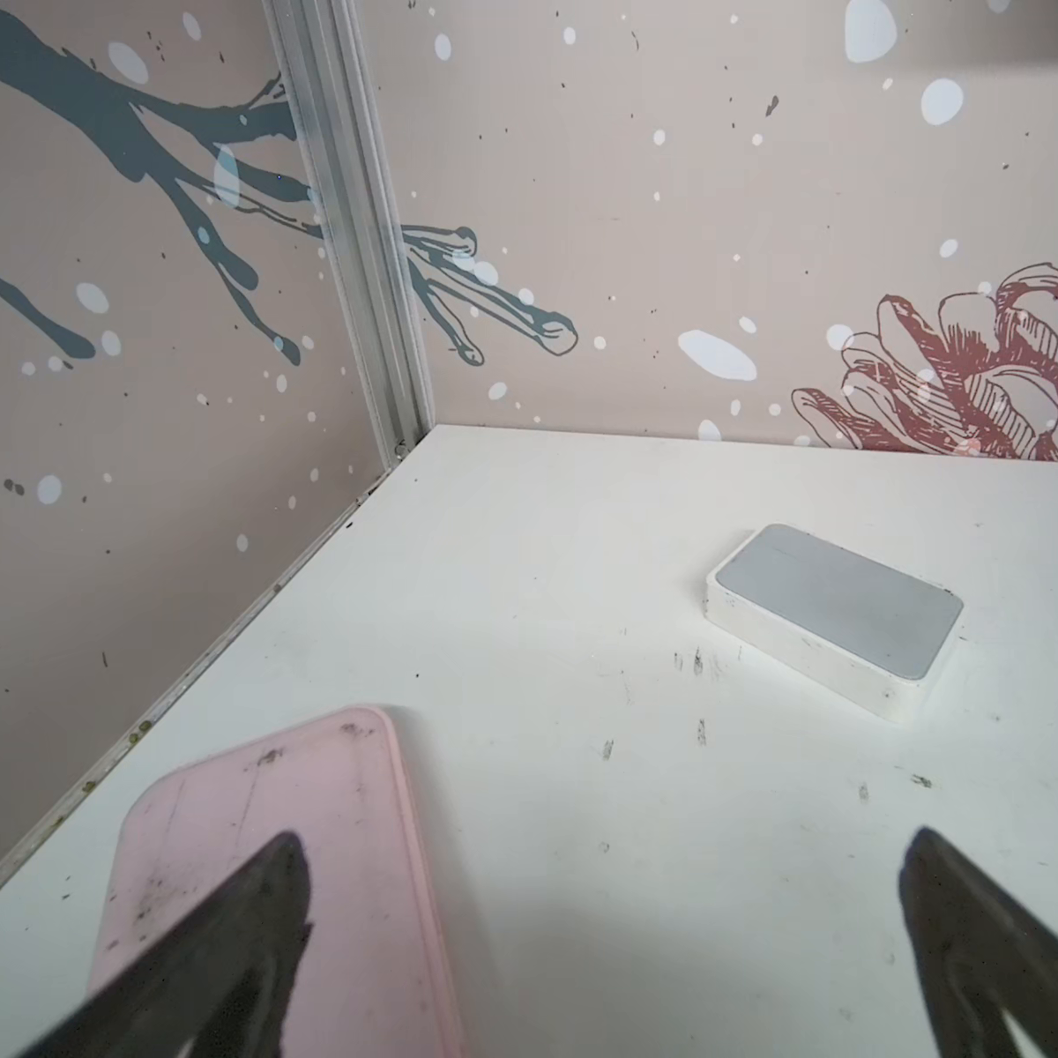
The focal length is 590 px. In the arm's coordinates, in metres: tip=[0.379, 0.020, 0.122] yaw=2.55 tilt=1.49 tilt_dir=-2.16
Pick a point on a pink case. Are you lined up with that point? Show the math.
Pink case: pixel (317, 780)
Where the gripper would land if lowered straight down: below the picture
Error right in the picture: about -0.099 m
Error up in the picture: about 0.074 m
Picture right, in the arm's axes = (cos(yaw), sin(yaw)) = (cos(2.55), sin(2.55)) = (-0.830, 0.558)
Picture up, in the arm's axes = (-sin(yaw), cos(yaw)) = (-0.558, -0.830)
Move = error right * picture right + error up * picture up = -0.099 * (-0.830, 0.558) + 0.074 * (-0.558, -0.830) = (0.041, -0.117) m
Goal = tip + move = (0.379, 0.020) + (0.041, -0.117) = (0.420, -0.097) m
Distance to move = sqrt(0.041^2 + (-0.117)^2) = 0.124 m
Lined up (within 0.02 m)? 0.124 >= 0.02, so no
